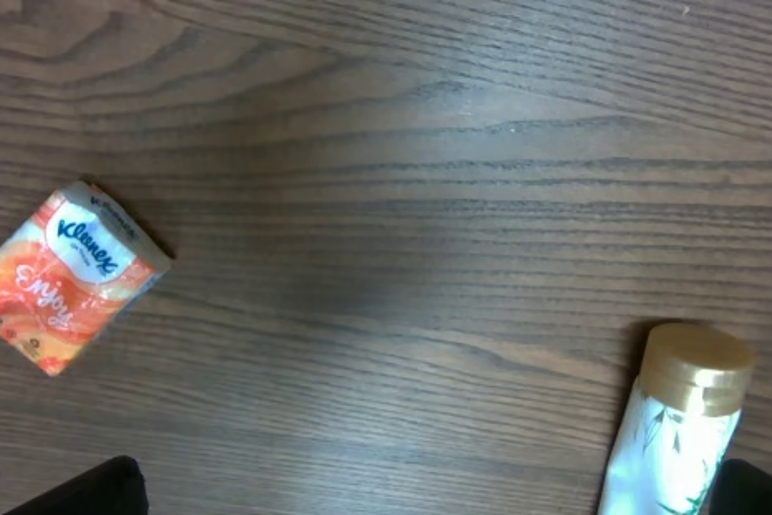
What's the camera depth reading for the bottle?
251 millimeters

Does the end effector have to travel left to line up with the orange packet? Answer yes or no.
yes

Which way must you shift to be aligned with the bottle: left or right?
right

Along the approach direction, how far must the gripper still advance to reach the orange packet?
142 millimeters

